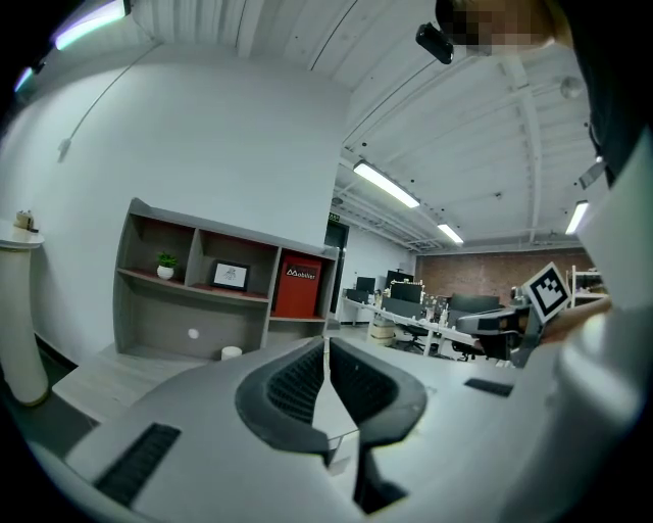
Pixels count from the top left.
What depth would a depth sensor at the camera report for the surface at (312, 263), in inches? about 27.8 in
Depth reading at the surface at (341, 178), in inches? about 99.5 in
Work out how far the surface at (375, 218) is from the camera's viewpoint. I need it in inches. about 152.2 in
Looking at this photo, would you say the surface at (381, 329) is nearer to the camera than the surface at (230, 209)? no
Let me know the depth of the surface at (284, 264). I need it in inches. about 26.1 in
